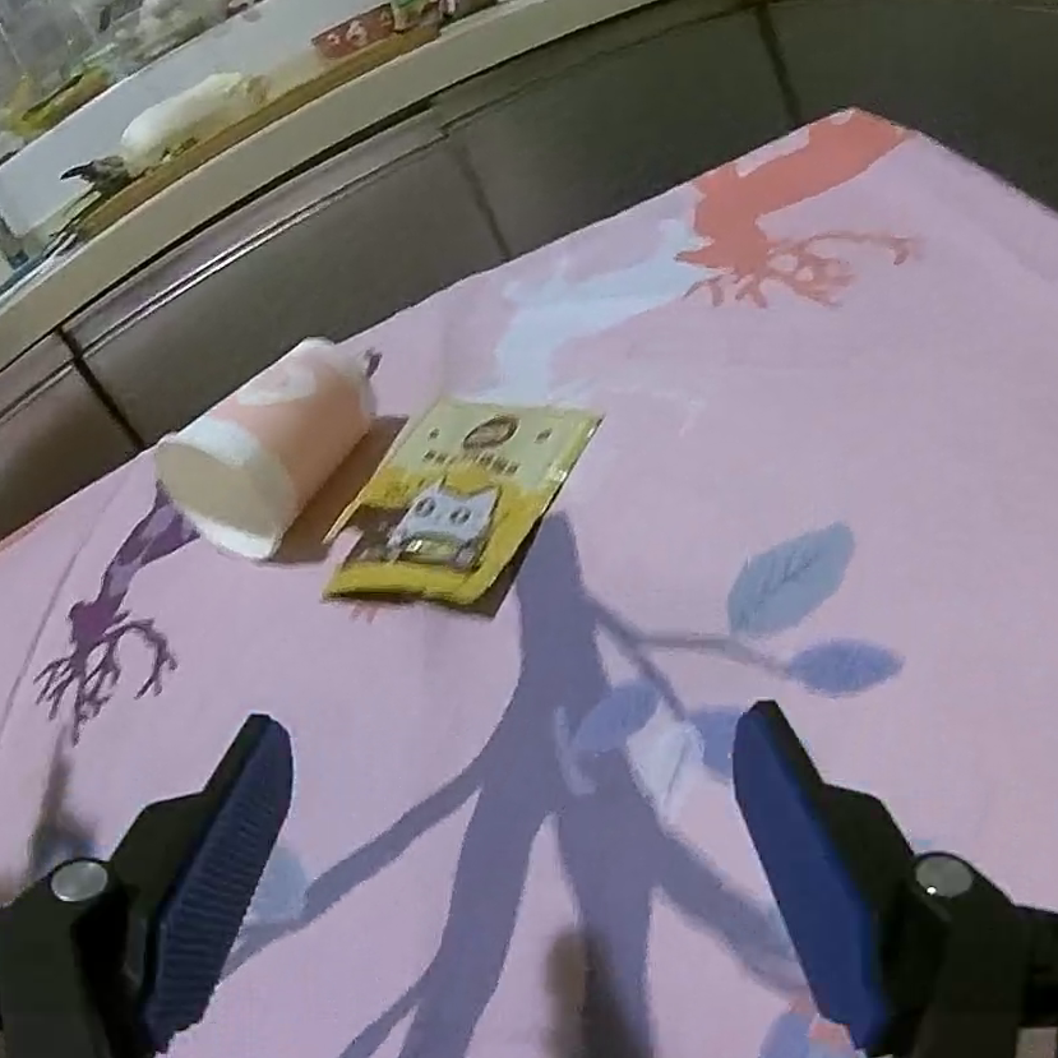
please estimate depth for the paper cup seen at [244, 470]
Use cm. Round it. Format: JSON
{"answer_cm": 27}
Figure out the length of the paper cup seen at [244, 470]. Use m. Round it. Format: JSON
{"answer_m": 0.10}
